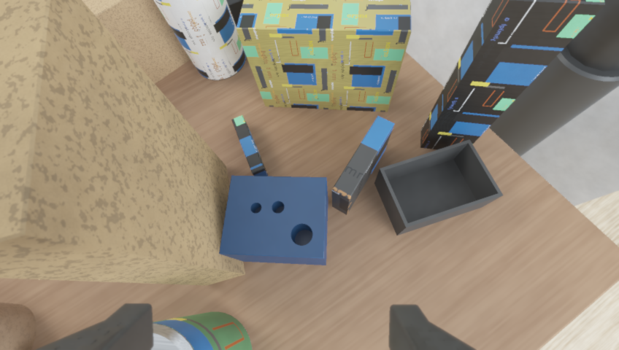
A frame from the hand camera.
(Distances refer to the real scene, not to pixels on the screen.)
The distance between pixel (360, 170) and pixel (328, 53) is 0.108 m.
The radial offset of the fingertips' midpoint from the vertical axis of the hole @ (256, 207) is 0.083 m.
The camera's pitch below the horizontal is 68°.
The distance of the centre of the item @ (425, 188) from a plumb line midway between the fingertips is 0.149 m.
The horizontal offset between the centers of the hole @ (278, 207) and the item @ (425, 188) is 0.141 m.
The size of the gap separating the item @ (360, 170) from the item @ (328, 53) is 0.042 m.
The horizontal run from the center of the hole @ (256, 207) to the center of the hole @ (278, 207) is 0.018 m.
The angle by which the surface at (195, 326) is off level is 90°.
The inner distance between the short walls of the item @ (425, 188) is 0.083 m.
